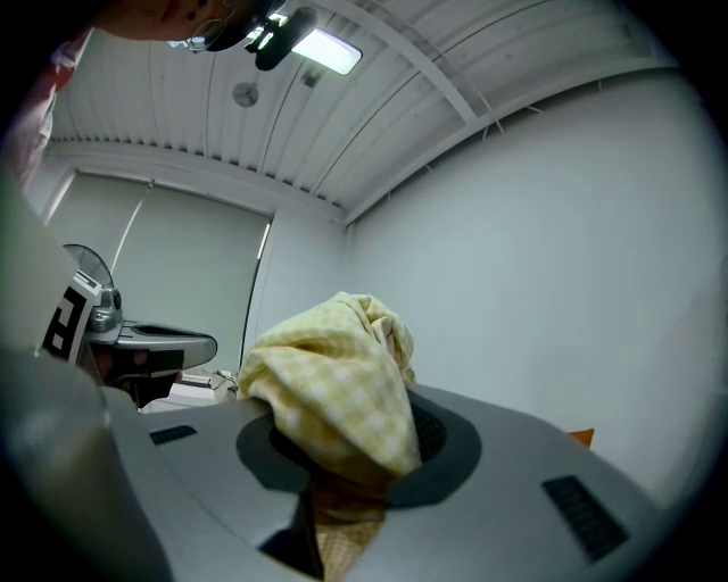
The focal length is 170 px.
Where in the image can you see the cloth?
(336, 381)

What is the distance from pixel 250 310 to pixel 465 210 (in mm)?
1957

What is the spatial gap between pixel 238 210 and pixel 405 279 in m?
2.00

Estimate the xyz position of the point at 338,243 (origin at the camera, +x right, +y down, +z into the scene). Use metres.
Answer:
(-0.332, -0.613, 2.077)

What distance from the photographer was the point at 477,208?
0.93m

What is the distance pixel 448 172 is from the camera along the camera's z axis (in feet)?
3.67

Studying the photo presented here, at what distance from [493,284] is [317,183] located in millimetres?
1955

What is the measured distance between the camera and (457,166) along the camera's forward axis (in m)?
1.06

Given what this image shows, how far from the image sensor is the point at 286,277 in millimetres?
1683

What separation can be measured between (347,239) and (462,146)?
5.140ft

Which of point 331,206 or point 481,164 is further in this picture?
point 331,206

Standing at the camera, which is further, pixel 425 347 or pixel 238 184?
pixel 238 184

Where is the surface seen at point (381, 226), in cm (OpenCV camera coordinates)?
(16.8, -67.7, 168.1)

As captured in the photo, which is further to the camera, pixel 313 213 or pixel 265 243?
pixel 313 213

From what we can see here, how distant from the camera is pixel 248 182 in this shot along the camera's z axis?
1.48 metres

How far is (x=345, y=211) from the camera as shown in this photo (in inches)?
82.75

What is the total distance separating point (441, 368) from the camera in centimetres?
96.4

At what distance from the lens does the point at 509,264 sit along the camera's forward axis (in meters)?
0.75
